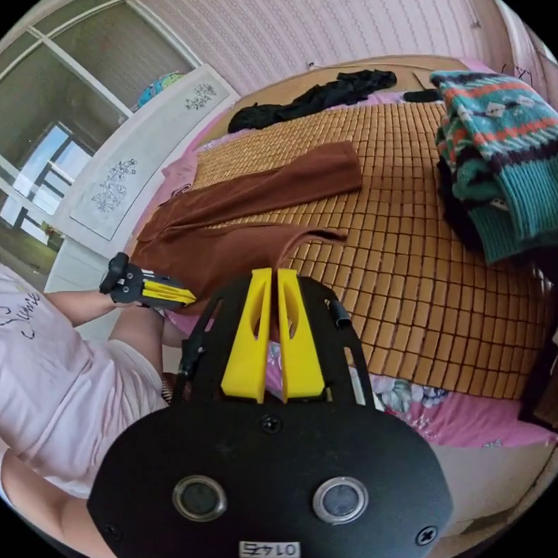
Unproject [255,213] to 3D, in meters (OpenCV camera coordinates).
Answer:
(-0.056, -0.156, 0.449)

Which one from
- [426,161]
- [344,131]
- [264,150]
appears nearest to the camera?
[426,161]

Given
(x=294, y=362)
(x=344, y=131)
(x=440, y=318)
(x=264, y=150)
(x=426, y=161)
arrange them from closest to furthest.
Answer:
(x=294, y=362), (x=440, y=318), (x=426, y=161), (x=344, y=131), (x=264, y=150)

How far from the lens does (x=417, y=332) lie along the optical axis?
0.701 ft

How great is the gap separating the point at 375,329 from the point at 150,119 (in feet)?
5.026

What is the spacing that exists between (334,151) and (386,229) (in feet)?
0.794

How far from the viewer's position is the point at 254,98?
39.56 inches

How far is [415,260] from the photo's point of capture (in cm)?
24.5

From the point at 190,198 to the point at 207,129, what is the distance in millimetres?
888

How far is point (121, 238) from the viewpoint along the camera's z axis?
3.032 ft

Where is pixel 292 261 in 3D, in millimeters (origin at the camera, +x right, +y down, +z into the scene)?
(23, -32, 351)

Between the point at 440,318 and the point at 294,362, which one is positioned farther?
the point at 440,318

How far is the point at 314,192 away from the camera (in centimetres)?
38.6

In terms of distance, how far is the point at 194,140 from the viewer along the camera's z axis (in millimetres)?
1075

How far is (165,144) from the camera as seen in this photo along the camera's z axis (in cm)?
95.2

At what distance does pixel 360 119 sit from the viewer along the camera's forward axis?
42.4cm

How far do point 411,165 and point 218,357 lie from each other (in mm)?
450

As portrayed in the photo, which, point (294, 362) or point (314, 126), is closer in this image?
point (294, 362)

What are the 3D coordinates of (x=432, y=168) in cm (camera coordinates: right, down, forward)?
(30.5, -21.1, 27.8)

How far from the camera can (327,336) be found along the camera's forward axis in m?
0.077

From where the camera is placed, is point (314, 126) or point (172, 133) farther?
point (172, 133)

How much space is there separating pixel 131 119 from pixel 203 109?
542mm

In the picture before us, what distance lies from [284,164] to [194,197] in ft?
1.182
